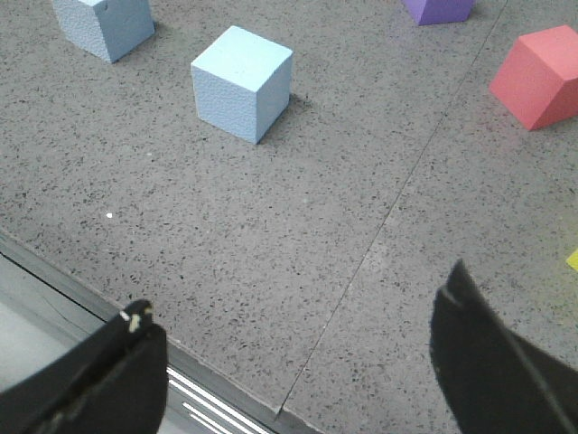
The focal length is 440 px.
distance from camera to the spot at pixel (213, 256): 0.320m
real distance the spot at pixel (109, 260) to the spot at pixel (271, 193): 0.129m
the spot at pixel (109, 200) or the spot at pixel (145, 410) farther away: The spot at pixel (109, 200)
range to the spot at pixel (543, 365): 0.078m
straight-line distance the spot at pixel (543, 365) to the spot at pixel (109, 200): 0.319m
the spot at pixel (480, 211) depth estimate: 0.360m
